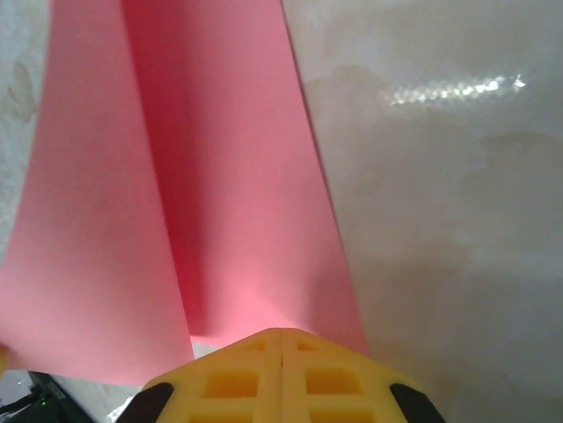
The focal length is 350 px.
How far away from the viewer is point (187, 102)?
9.9 cm

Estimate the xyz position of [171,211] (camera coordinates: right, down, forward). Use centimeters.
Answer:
(-3.9, -0.1, 12.2)

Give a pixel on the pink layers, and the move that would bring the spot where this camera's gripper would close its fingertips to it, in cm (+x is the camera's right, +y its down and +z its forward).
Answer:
[229, 176], offset (-1.6, -4.6, 0.5)

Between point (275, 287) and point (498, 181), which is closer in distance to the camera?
point (498, 181)

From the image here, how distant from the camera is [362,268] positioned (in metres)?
0.080

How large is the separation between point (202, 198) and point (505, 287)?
0.082 metres

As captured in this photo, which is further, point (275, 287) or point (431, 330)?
point (275, 287)

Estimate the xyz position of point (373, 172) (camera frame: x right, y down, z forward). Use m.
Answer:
(0.019, -0.009, 0.071)

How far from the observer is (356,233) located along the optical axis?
0.257 ft

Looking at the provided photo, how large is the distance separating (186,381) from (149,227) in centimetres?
7.7

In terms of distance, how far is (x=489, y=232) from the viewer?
0.061 meters

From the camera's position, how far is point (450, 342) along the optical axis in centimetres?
7.3

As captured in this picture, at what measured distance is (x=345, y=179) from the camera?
7.6cm

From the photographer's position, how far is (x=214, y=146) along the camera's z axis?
0.098 m

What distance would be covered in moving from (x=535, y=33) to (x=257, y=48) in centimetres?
5.3

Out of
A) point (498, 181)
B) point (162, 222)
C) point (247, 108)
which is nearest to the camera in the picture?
point (498, 181)

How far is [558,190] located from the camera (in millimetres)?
53

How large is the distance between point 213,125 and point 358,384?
73mm
